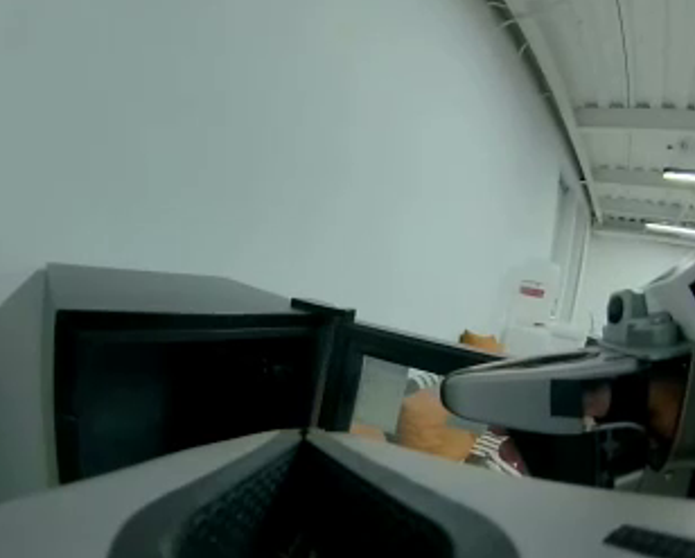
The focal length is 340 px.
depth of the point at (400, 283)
50.8 in

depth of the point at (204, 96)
24.5 in

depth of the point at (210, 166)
26.4 in

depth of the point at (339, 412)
19.2 in

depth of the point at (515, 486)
2.8 in

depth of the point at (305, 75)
31.7 in

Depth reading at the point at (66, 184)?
18.2 in

